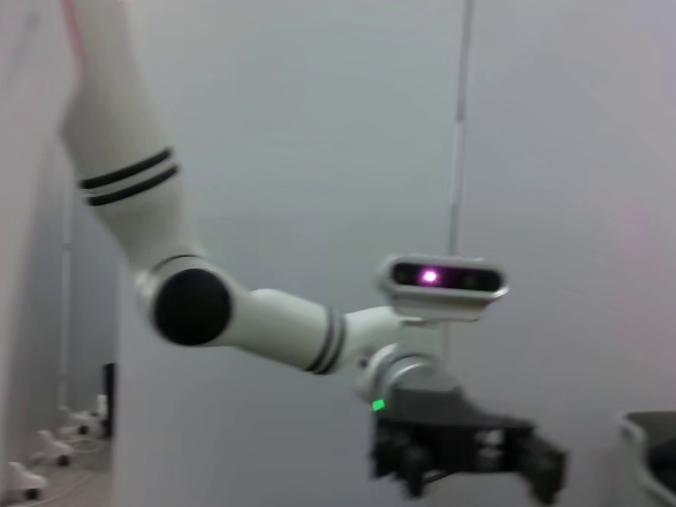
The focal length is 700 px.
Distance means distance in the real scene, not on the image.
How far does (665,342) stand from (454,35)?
422mm

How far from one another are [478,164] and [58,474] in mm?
2269

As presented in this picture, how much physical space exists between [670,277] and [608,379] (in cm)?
13.5

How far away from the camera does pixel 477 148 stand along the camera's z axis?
79.3cm

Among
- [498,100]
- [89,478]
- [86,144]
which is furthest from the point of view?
[89,478]

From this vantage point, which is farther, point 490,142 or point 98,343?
point 98,343

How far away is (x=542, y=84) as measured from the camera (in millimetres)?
788

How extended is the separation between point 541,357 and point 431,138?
281mm

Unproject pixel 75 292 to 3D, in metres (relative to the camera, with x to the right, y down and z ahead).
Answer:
(-1.220, 0.180, 3.262)

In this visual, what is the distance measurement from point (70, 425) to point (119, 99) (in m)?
2.937

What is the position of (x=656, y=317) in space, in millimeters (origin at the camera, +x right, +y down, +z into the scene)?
(362, 73, 798)

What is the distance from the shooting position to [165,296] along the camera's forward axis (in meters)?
0.485

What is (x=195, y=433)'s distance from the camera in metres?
0.829

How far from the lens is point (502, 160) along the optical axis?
2.602 feet

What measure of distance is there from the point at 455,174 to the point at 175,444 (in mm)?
456

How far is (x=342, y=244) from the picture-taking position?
80.0cm

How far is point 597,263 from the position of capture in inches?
31.34

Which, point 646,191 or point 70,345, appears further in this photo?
point 70,345

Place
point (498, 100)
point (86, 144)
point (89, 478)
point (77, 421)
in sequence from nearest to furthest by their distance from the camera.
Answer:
point (86, 144) → point (498, 100) → point (89, 478) → point (77, 421)

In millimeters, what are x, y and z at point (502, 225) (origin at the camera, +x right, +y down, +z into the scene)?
(188, -32, 796)

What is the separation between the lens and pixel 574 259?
0.796m

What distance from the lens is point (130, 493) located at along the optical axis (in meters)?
0.836
